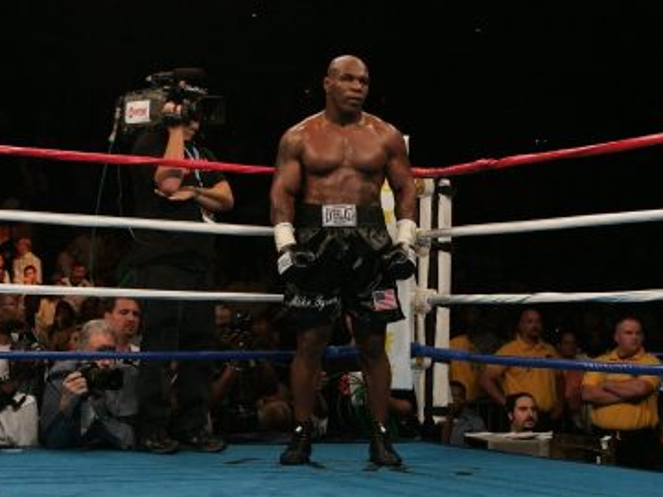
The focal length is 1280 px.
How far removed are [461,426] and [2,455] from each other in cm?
226

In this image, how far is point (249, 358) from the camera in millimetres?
3776

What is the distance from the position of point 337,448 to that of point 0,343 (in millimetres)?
1117

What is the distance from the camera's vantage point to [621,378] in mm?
4897

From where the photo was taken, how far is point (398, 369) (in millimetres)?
4057

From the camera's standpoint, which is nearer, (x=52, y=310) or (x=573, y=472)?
(x=573, y=472)

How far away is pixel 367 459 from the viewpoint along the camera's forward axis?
3657mm

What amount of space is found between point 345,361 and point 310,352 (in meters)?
0.80

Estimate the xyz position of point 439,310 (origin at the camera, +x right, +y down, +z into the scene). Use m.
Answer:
(0.35, 0.20, 4.11)

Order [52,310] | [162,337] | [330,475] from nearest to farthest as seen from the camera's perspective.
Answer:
[330,475] → [162,337] → [52,310]

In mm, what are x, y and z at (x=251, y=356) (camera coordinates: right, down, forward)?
(-236, 317, 3774)

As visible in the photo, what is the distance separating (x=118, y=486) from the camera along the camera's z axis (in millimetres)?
2810

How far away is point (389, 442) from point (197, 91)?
1.24m

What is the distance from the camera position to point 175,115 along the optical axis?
12.7ft

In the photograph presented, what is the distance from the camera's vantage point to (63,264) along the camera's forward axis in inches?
332

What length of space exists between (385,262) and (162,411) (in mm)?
870

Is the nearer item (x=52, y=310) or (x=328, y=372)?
(x=328, y=372)

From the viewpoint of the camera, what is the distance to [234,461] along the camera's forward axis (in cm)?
349

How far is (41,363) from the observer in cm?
413

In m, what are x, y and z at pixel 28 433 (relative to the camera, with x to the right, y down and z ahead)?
(-0.92, 0.56, 3.91)

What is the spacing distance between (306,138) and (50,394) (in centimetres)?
113

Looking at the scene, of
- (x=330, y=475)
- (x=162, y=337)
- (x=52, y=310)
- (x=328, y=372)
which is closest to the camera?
(x=330, y=475)

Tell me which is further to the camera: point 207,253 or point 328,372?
point 328,372
